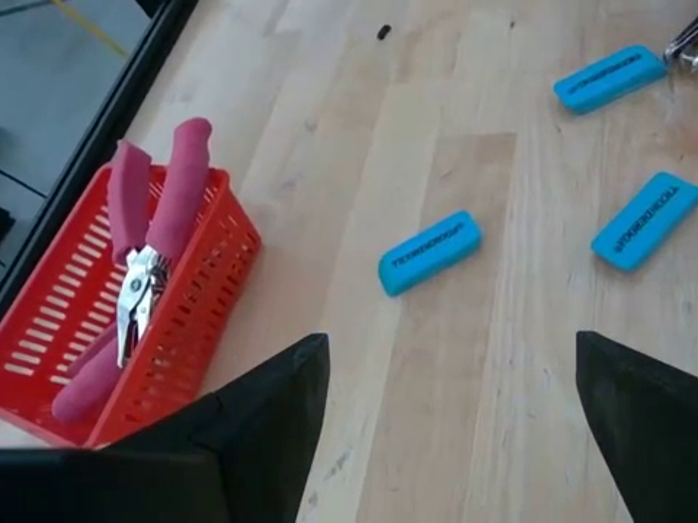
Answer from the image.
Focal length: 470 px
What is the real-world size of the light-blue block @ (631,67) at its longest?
It comes to about 0.054 m.
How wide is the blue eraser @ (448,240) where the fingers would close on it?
The blue eraser @ (448,240): about 0.023 m.
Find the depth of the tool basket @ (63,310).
About 0.279 m from the camera.
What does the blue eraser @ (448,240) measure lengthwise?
Probably 0.057 m.
